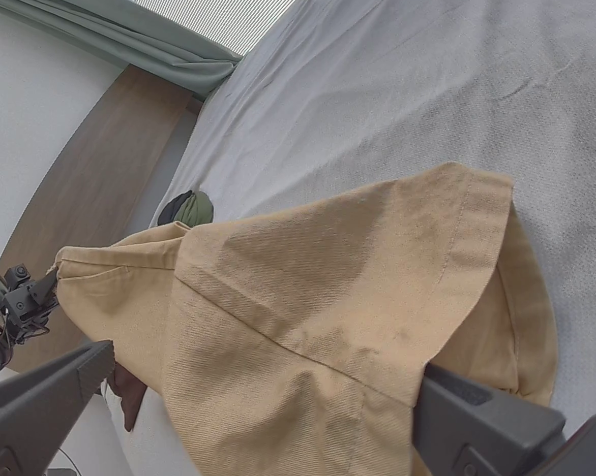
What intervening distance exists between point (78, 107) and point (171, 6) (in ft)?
2.14

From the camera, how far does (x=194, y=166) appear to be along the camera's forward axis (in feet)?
2.50

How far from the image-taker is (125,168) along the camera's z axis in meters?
0.93

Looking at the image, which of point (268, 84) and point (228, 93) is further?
point (228, 93)

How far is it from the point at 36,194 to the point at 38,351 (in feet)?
1.92

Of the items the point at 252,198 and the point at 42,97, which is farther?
the point at 42,97

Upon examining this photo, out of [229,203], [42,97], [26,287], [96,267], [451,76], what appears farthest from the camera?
[42,97]

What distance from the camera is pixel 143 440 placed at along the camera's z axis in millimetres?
326

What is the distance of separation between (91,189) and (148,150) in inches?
12.64

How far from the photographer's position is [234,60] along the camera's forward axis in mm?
1064

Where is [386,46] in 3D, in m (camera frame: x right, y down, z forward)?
(0.117, -0.221, 0.269)

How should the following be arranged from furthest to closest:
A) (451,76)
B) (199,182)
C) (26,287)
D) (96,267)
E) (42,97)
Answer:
(42,97), (199,182), (26,287), (96,267), (451,76)

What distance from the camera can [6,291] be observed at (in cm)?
25.6

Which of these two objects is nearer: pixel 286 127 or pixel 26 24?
pixel 286 127

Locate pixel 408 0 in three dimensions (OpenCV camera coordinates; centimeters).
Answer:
(16.5, -30.1, 26.4)

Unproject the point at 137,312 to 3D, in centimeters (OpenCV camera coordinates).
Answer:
(-13.8, 6.9, 20.1)

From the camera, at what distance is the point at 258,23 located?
0.96m

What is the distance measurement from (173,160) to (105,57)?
0.72 metres

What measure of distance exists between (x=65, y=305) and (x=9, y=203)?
2.896 feet

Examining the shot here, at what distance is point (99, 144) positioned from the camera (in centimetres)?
86.0

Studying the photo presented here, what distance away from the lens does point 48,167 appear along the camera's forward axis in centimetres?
72.0

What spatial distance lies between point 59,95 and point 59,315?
3.259ft

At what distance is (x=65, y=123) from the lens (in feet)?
2.59
